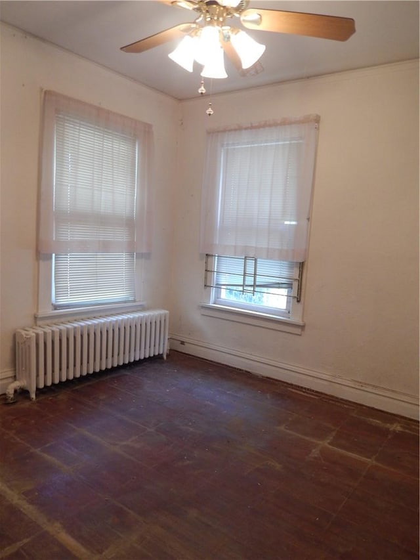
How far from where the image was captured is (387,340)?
10.5ft

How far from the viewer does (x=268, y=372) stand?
3.88 metres

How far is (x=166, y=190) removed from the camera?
14.4 ft

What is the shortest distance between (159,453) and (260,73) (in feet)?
10.7

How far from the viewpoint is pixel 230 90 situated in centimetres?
395

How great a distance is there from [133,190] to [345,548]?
3362 mm

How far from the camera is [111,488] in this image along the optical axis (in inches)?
82.8

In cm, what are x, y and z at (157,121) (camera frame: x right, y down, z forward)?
(-58, -173, 415)

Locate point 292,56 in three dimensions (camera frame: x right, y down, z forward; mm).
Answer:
(672, -1820, 3100)

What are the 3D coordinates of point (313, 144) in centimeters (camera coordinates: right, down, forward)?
(94, -123, 345)

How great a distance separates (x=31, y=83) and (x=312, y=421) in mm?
3519

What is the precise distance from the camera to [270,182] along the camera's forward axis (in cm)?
367

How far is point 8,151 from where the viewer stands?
298cm

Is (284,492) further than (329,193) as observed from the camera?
No

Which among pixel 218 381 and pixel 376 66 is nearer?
pixel 376 66

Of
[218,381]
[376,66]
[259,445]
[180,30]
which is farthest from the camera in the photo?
[218,381]

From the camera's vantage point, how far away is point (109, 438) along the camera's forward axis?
2.59 meters

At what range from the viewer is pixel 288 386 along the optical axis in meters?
3.68

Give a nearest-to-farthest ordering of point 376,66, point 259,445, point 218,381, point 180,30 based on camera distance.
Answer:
point 180,30 < point 259,445 < point 376,66 < point 218,381

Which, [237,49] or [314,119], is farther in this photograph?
[314,119]

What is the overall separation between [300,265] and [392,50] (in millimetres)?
1843

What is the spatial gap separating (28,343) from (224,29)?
260 cm

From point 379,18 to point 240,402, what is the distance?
3.00 meters
